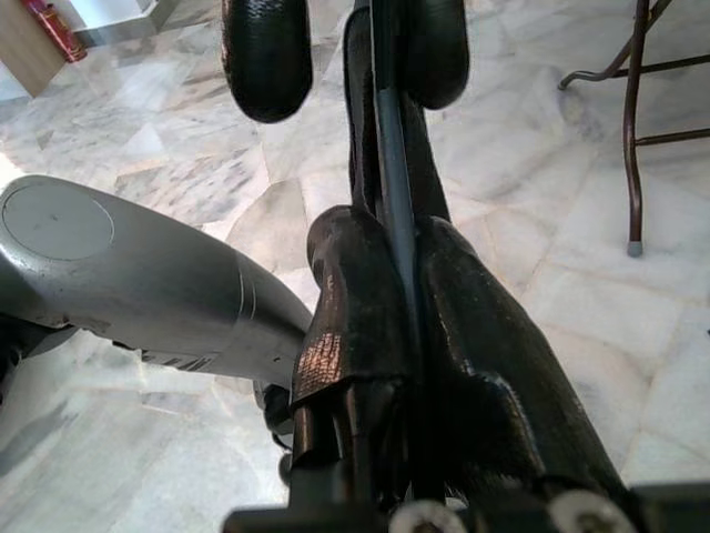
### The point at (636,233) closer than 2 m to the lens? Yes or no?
Yes.

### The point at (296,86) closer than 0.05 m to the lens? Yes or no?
No.

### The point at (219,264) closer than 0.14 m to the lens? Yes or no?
No.

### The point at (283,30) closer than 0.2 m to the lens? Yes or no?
Yes.

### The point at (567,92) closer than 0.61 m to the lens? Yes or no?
No.

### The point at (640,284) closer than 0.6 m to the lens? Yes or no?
No.

